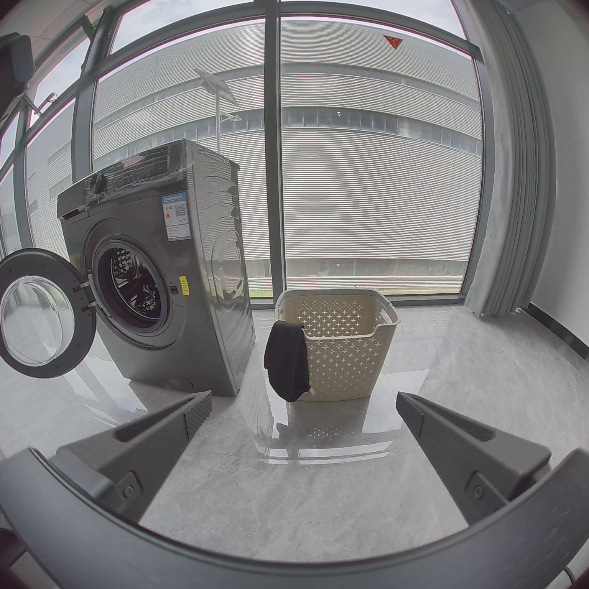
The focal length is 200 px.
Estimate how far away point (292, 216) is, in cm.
117.2
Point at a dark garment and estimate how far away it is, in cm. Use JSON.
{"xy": [287, 361], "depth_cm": 52.5}
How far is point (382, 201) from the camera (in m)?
1.119
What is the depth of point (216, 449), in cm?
51.0
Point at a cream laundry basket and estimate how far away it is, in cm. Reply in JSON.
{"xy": [348, 324], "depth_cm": 80.8}
